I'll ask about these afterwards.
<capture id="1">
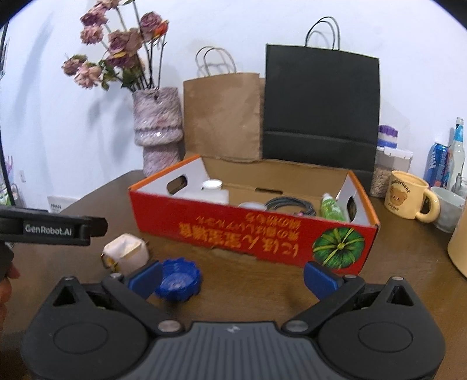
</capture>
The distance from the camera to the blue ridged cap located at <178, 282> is 208 mm.
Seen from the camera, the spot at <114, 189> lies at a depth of 507 mm.
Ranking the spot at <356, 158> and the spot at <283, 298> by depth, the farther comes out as the spot at <356, 158>.
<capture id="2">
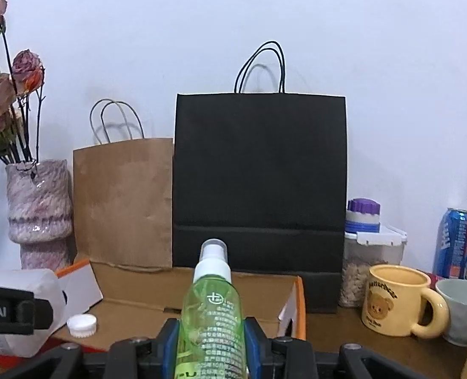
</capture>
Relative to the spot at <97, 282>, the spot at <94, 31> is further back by 117 mm.
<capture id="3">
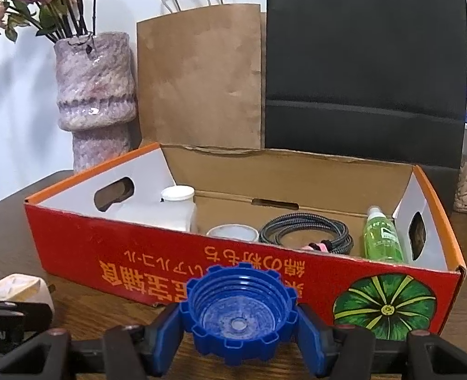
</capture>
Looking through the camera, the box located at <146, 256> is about 219 mm away.
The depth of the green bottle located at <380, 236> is 271 mm.
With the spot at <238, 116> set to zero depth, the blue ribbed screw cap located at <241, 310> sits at -325 mm.
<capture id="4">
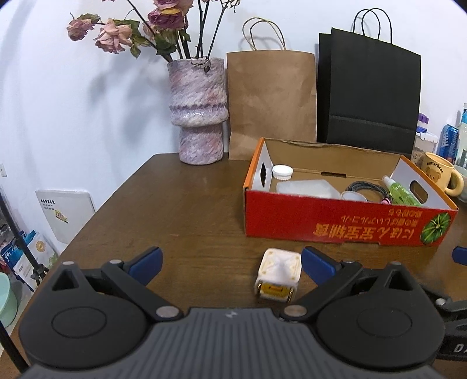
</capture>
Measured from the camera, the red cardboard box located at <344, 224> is 240 mm away.
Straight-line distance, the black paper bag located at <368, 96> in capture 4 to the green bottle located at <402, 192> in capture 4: 219 mm.
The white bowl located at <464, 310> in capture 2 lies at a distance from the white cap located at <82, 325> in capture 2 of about 497 mm.
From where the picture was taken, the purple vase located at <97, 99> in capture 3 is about 475 mm away.
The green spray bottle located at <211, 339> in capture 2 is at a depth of 111 mm.
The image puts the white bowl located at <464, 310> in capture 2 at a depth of 303 mm.
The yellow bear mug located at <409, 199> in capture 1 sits 331 mm from the camera.
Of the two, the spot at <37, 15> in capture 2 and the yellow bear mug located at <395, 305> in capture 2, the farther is the spot at <37, 15> in capture 2.
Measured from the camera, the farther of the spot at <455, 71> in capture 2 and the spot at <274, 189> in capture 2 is the spot at <455, 71> in capture 2.
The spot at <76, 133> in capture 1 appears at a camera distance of 688 mm.
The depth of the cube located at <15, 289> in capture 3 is 189 mm.
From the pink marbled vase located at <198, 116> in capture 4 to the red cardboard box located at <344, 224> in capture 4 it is 341 mm.
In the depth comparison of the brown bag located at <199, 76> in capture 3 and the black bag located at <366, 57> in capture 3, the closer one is the black bag.
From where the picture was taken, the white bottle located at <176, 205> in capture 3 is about 318 mm away.
